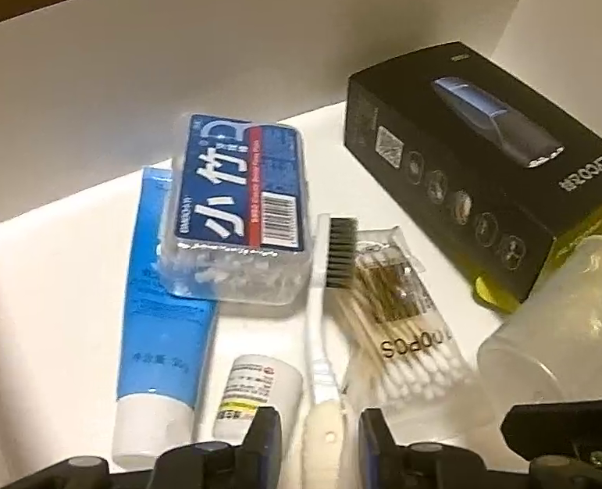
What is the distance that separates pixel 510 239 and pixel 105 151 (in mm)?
176

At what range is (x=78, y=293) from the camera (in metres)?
0.234

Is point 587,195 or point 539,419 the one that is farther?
point 587,195

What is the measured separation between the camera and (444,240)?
0.261 metres

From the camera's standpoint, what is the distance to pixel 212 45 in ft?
0.758

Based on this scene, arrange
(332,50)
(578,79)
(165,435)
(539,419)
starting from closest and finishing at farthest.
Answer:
1. (539,419)
2. (165,435)
3. (332,50)
4. (578,79)

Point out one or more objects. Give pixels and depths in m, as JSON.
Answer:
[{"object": "toothbrush", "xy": [326, 405], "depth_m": 0.197}]

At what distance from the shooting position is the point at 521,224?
21.8 cm

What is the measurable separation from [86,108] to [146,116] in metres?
0.030

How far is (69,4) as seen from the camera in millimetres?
178

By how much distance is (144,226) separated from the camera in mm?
245

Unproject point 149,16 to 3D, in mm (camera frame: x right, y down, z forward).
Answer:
(-57, -85, 202)

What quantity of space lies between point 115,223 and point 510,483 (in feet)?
0.686

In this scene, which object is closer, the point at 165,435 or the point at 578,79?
the point at 165,435

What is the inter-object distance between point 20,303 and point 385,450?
7.16 inches

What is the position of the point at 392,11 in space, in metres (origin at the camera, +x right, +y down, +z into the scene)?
(0.044, -0.115, 0.269)

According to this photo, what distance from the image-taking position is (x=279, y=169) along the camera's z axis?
23.8 centimetres

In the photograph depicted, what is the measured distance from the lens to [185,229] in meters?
0.206
